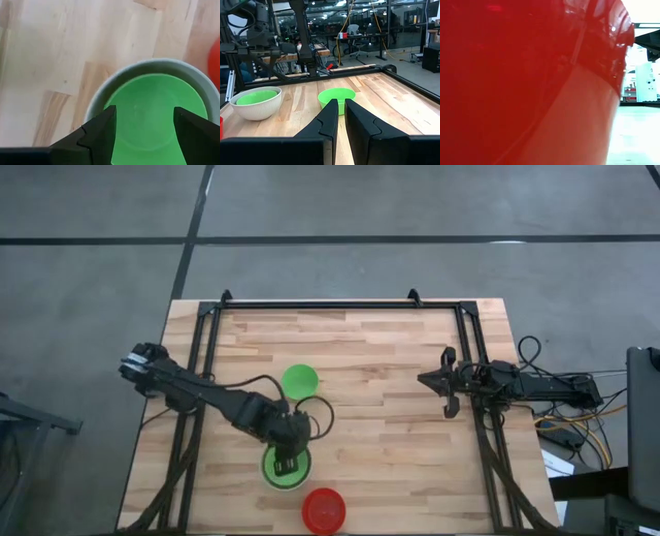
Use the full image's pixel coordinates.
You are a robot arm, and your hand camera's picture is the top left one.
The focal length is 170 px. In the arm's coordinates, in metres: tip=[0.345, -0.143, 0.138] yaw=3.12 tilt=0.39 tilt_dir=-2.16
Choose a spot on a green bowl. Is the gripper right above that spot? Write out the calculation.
Green bowl: pixel (155, 110)
Spot straight below the gripper: (121, 97)
Offset right in the picture ≈ 0.046 m
Offset up in the picture ≈ -0.021 m
Picture right, in the arm's axes = (cos(yaw), sin(yaw)) = (cos(3.12), sin(3.12)) = (-1.000, 0.022)
Picture up, in the arm's axes = (-sin(yaw), cos(yaw)) = (-0.022, -1.000)
Move = offset right * picture right + offset up * picture up = 0.046 * (-1.000, 0.022) + (-0.021) * (-0.022, -1.000) = (-0.046, 0.022) m
New position = tip + move = (0.345, -0.143) + (-0.046, 0.022) = (0.299, -0.121) m
Distance to move = sqrt((-0.046)^2 + 0.022^2) = 0.051 m
Lined up (within 0.02 m)? 0.051 >= 0.02, so no
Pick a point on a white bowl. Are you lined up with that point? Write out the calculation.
White bowl: pixel (211, 94)
Spot straight below the gripper: (121, 97)
Offset right in the picture ≈ 0.093 m
Offset up in the picture ≈ 0.004 m
Picture right, in the arm's axes = (cos(yaw), sin(yaw)) = (cos(3.12), sin(3.12)) = (-1.000, 0.022)
Picture up, in the arm's axes = (-sin(yaw), cos(yaw)) = (-0.022, -1.000)
Move = offset right * picture right + offset up * picture up = 0.093 * (-1.000, 0.022) + 0.004 * (-0.022, -1.000) = (-0.093, -0.002) m
New position = tip + move = (0.345, -0.143) + (-0.093, -0.002) = (0.252, -0.145) m
Distance to move = sqrt((-0.093)^2 + (-0.002)^2) = 0.093 m
Lined up (within 0.02 m)? 0.093 >= 0.02, so no
